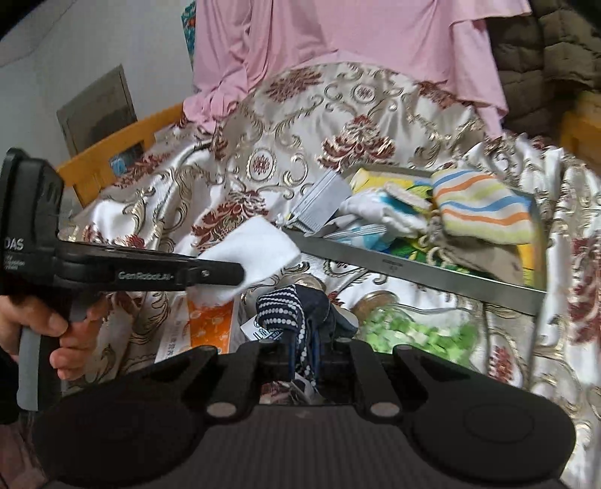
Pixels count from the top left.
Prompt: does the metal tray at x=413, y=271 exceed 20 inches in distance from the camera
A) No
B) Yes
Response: A

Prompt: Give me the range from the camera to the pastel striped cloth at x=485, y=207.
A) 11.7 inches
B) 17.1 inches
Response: A

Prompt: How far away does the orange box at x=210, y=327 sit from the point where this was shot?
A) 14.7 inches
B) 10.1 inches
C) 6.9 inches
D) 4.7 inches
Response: B

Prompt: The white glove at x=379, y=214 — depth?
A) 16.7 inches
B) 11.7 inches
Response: B

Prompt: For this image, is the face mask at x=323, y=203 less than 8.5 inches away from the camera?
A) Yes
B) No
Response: B

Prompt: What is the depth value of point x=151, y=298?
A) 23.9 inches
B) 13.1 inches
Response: B

